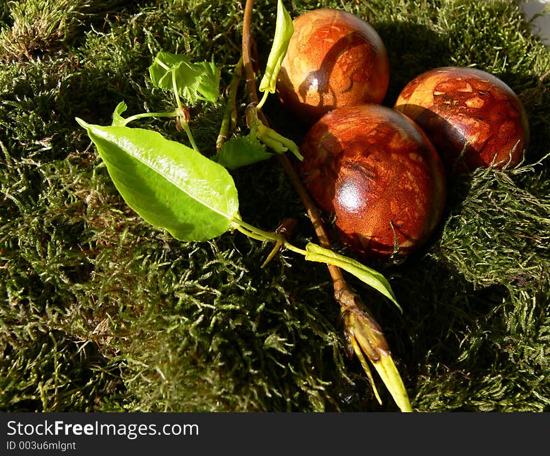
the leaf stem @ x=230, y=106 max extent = 1.3 inches
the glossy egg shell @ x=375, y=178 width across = 1.6 inches
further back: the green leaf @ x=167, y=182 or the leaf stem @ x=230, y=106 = the leaf stem
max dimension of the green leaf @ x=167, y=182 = 2.2 inches
